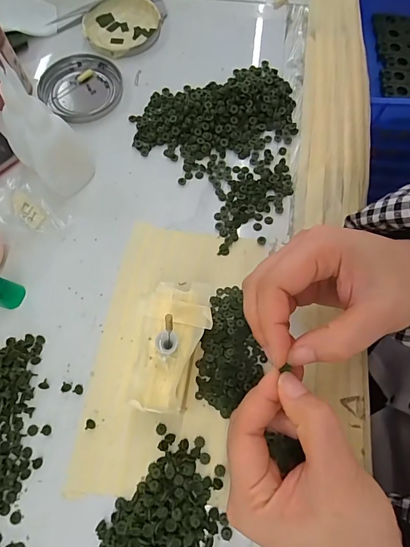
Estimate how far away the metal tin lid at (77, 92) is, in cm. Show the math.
Endpoints: (36, 88), (122, 88)
Actual size ~ 8.5 cm
Size in pixels = 122 - 36 = 86 px
Focal length ~ 380 px
Depth = focal length * actual size / size in pixels = 380 * 8.5 / 86 = 37.6 cm
